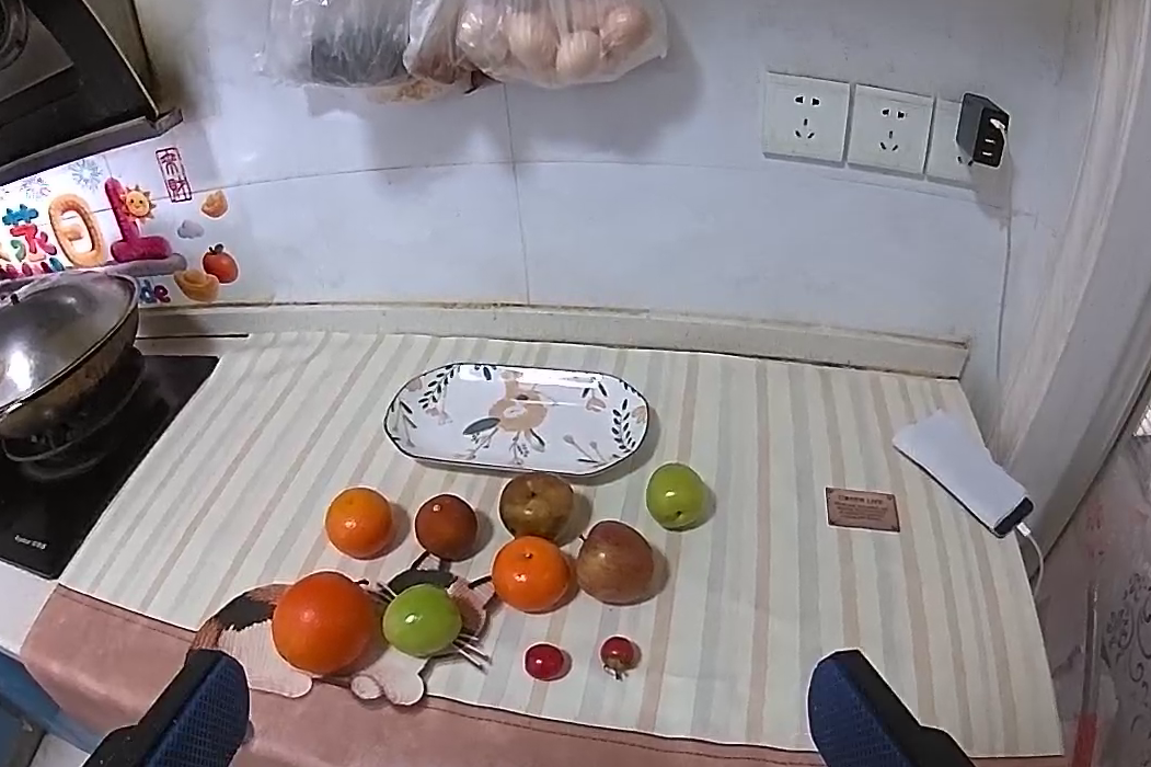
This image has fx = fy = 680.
A straight line from the green apple at (422, 620) to the empty oval floral plate at (520, 419) would be 0.283 meters long.
Between the green apple at (422, 620) and the empty oval floral plate at (520, 419), the one that comes first in depth is the green apple.
The distance between the camera and the phone at (965, 472) comes out to 0.607 meters.
The green apple at (422, 620) measures 0.063 meters across.
The distance between the camera and the small card at (861, 507) comes out to 0.607 meters.
